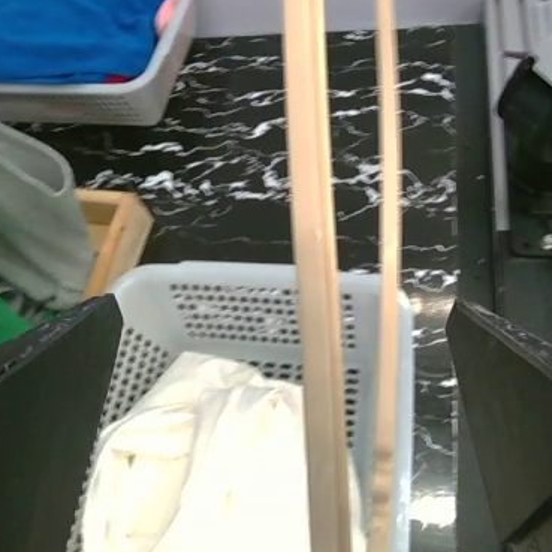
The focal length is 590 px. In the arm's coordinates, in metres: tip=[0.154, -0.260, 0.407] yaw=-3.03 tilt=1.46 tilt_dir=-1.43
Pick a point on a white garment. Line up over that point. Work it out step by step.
White garment: at (196, 495)
Going straight down, the gripper lands at: (371, 528)
Offset right in the picture ≈ -0.109 m
Offset up in the picture ≈ 0.005 m
Picture right, in the arm's axes = (cos(yaw), sin(yaw)) = (cos(-3.03), sin(-3.03)) = (-0.994, -0.111)
Picture up, in the arm's axes = (-sin(yaw), cos(yaw)) = (0.111, -0.994)
Move = offset right * picture right + offset up * picture up = -0.109 * (-0.994, -0.111) + 0.005 * (0.111, -0.994) = (0.109, 0.007) m
Target = tip + move = (0.154, -0.260) + (0.109, 0.007) = (0.263, -0.253) m
Length of the move = sqrt(0.109^2 + 0.007^2) = 0.109 m
Lined up already (within 0.02 m)? 0.109 >= 0.02, so no
